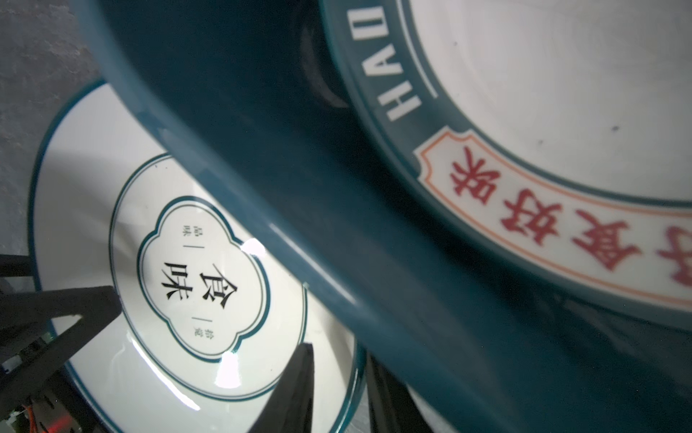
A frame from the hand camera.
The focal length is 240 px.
Which way is the plate at pixel (181, 367) from the fingertips, left or right, and how far? Report lengths in centimeters. Just the number. Count right as positive.
-9.3
Forward gap along the tool axis between gripper tips and the plate at pixel (181, 367)? Report lengths in centimeters. Just the number.
3.1
